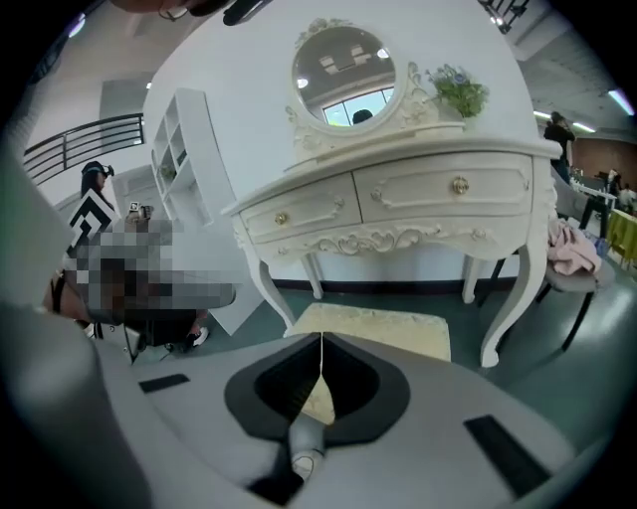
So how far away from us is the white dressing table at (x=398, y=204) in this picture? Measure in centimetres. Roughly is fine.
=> 28 cm.
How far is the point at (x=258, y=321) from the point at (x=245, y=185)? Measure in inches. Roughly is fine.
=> 38 in.
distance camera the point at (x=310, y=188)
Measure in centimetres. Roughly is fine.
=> 34 cm.
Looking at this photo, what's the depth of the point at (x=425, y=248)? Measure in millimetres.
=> 681 mm.
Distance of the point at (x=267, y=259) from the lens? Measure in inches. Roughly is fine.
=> 20 in.
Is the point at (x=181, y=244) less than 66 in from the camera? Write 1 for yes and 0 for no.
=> 1
